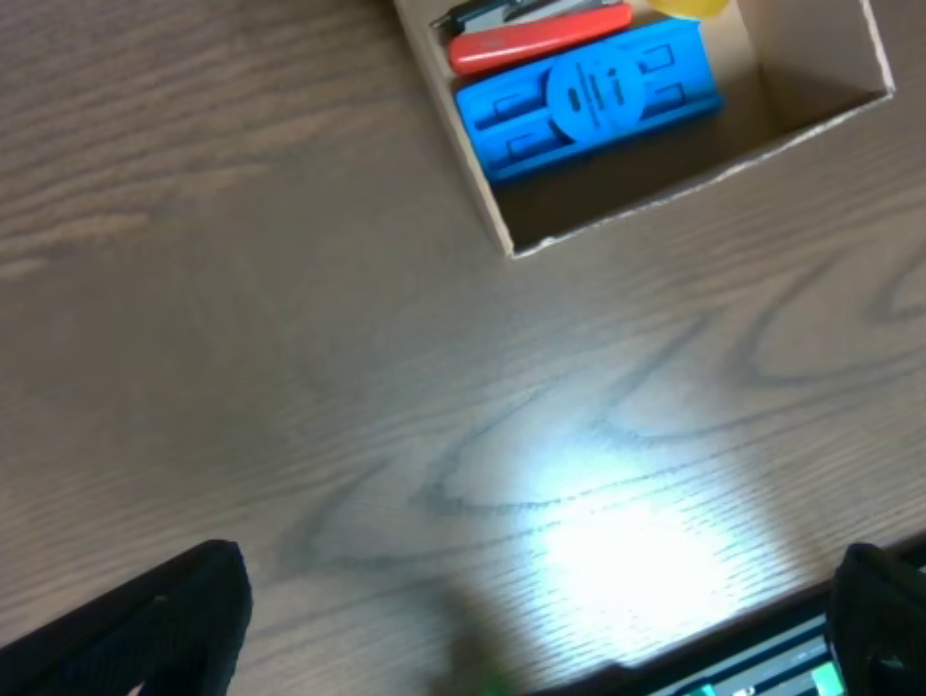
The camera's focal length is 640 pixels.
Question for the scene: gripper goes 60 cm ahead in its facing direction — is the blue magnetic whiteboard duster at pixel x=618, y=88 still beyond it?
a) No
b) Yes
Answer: a
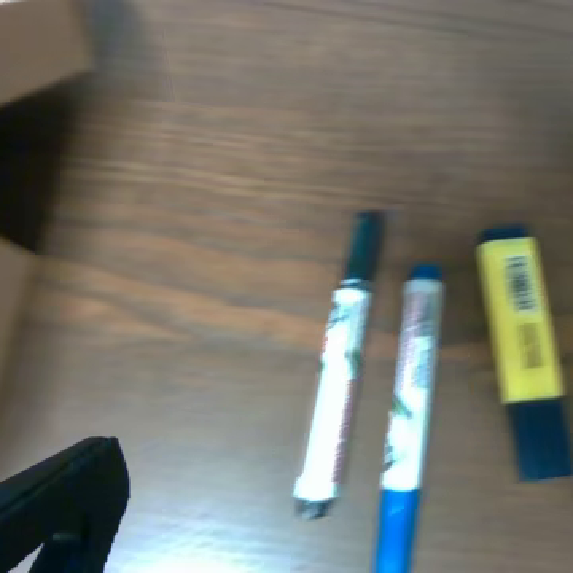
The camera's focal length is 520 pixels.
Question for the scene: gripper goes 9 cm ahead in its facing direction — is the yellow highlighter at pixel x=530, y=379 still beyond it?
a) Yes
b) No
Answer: a
